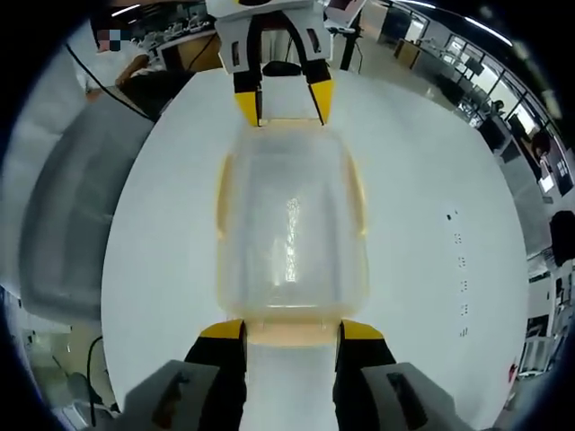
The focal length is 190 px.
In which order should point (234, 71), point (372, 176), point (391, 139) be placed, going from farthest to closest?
point (391, 139), point (372, 176), point (234, 71)

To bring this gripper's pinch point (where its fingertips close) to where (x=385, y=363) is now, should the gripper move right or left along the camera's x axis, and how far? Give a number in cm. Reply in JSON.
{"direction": "right", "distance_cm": 3.0}

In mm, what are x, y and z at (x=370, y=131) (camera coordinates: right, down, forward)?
(152, -185, 299)

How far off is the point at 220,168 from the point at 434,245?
0.342 meters

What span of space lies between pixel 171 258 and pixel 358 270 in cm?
23.0

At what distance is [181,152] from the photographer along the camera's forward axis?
26.3 cm

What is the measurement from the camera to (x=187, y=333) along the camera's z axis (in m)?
0.175

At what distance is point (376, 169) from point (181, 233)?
0.299 metres

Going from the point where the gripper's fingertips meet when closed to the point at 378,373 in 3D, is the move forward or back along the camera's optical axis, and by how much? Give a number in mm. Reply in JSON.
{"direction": "back", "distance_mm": 77}

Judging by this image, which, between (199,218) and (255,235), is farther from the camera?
(199,218)

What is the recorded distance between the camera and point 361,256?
21.5 centimetres

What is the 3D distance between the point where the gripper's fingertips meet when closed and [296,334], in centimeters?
2.7

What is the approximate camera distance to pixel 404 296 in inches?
7.93

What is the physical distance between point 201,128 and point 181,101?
0.168 m

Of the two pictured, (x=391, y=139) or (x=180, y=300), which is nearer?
(x=180, y=300)

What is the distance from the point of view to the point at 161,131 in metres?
0.284

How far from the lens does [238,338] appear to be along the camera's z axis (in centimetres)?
8.1

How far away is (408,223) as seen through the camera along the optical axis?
0.778 feet

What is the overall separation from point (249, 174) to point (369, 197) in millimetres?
166

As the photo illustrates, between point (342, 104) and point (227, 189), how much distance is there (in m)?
0.301

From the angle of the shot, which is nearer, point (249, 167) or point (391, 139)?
point (249, 167)

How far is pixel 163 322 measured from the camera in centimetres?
17.6

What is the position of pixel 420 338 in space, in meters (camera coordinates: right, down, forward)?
(0.178, 0.150, 0.180)

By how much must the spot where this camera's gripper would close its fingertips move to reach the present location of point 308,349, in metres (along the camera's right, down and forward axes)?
(0.009, 0.078, 0.051)

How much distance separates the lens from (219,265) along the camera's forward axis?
0.677ft

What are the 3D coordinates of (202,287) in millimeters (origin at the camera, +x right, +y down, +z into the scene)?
(-101, 68, 196)

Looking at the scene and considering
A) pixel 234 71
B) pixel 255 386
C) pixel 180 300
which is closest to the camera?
pixel 234 71
